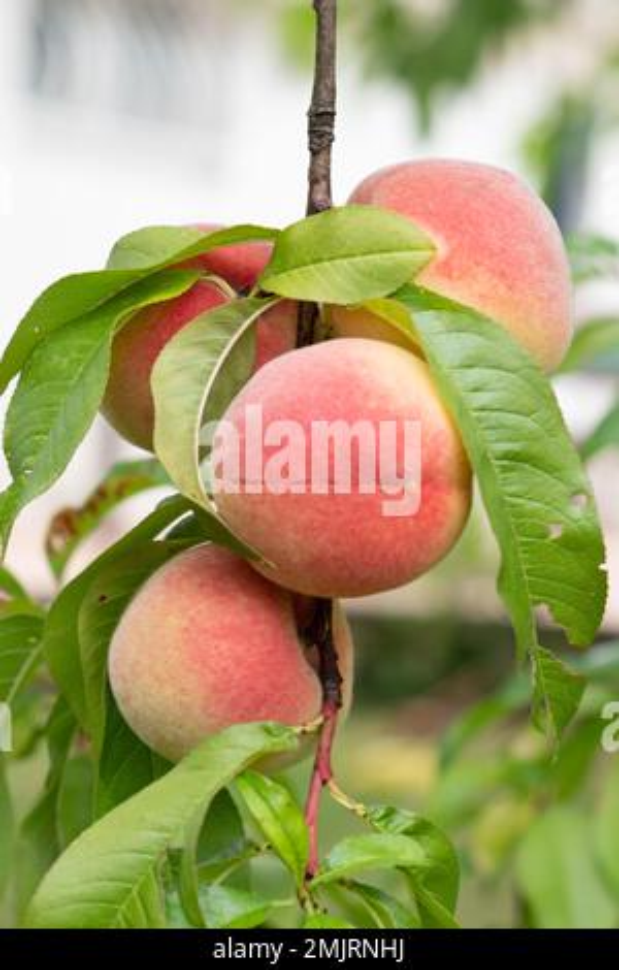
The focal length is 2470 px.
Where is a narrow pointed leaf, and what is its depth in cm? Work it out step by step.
Pixel: (143, 836)
Edge pixels: (38, 927), (279, 725)
Span in pixels = sqrt((279 - 38)^2 + (927 - 725)^2) = 314 px
Real span: about 8.3 cm
Distance from the camera = focal length * real span / span in pixels = 2470 * 8.3 / 314 = 65.3 cm
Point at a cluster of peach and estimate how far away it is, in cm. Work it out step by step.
Pixel: (329, 537)
Edge pixels: (147, 739), (498, 170)
Span in pixels = sqrt((498 - 147)^2 + (739 - 170)^2) = 669 px
Real span: about 19.3 cm
Distance from the camera = focal length * real span / span in pixels = 2470 * 19.3 / 669 = 71.3 cm
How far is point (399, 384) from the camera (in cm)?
68.2
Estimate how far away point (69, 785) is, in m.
0.85
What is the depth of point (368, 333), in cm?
71.2
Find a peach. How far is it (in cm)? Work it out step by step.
Pixel: (335, 506)
Edge pixels: (291, 351), (393, 587)
Span in pixels = sqrt((393 - 291)^2 + (587 - 351)^2) = 257 px
Real span: about 7.1 cm
Distance from the camera = focal length * real span / span in pixels = 2470 * 7.1 / 257 = 68.2 cm
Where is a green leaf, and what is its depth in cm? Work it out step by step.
Pixel: (523, 481)
Edge pixels: (457, 304), (564, 725)
Span in pixels = sqrt((564 - 457)^2 + (725 - 304)^2) = 434 px
Real span: about 11.9 cm
Distance from the camera = focal length * real span / span in pixels = 2470 * 11.9 / 434 = 67.7 cm
